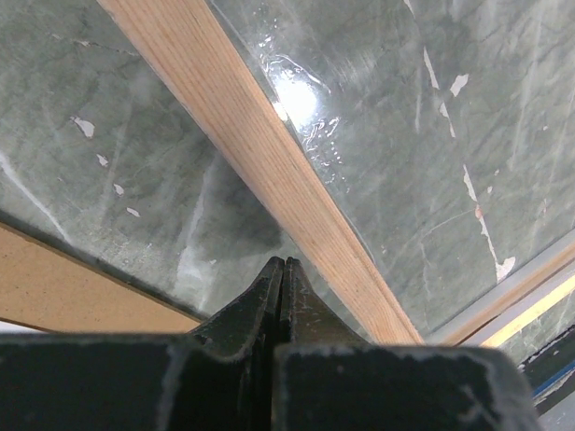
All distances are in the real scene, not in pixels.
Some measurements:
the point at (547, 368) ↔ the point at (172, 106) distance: 36.2 centimetres.
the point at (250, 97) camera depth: 11.9 centimetres.
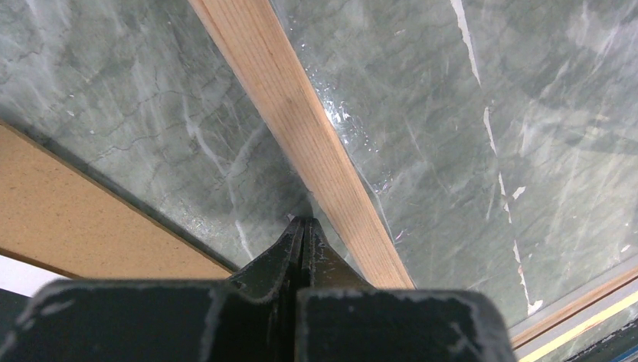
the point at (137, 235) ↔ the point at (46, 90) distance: 5.8 centimetres.
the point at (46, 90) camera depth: 10.1 centimetres.
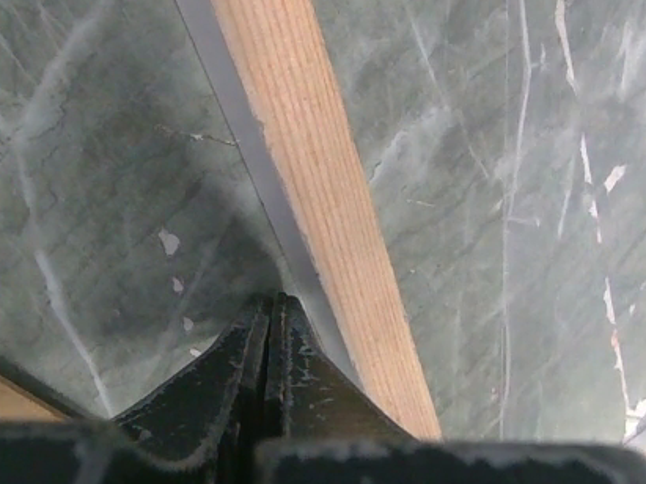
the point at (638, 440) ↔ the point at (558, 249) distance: 13.4 centimetres.
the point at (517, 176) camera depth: 17.3 centimetres.
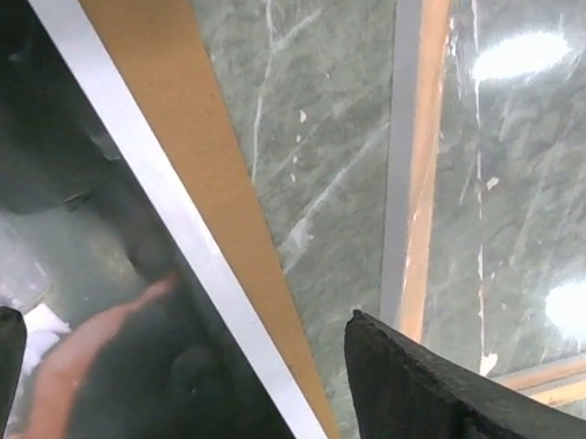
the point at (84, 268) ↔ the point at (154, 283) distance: 3.5 centimetres.
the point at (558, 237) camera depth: 39.2 centimetres.
